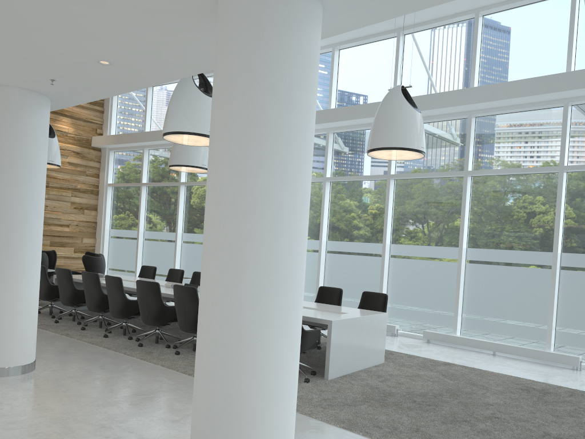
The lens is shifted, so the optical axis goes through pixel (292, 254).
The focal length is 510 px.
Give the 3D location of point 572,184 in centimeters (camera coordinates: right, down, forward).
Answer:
(454, -113, 823)

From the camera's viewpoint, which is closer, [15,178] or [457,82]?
[15,178]

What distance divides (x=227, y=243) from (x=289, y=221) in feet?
1.27

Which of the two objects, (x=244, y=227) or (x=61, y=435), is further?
(x=61, y=435)

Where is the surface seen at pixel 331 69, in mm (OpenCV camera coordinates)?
(867, -4099, 11220)

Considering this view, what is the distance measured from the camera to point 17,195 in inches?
214

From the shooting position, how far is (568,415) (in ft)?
17.6

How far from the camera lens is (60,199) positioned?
14.9m

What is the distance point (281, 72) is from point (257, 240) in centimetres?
97

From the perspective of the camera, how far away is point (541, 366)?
7.93 m

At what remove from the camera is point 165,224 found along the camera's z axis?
1454cm

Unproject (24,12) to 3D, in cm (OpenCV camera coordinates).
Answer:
(-187, -169, 354)

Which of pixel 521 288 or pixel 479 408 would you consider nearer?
pixel 479 408

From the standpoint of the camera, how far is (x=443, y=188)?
9.68m

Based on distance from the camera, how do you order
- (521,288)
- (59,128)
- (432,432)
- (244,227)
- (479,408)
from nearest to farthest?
1. (244,227)
2. (432,432)
3. (479,408)
4. (521,288)
5. (59,128)

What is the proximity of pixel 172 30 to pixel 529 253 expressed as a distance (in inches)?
282

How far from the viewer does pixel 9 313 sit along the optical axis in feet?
17.9

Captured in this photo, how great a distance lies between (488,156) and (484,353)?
11.5ft

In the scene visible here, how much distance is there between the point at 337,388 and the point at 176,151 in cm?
649

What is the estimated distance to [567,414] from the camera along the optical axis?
5388 millimetres

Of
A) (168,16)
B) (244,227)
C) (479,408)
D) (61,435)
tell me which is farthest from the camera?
(479,408)

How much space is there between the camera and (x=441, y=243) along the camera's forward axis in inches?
380

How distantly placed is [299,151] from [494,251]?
7.03 metres
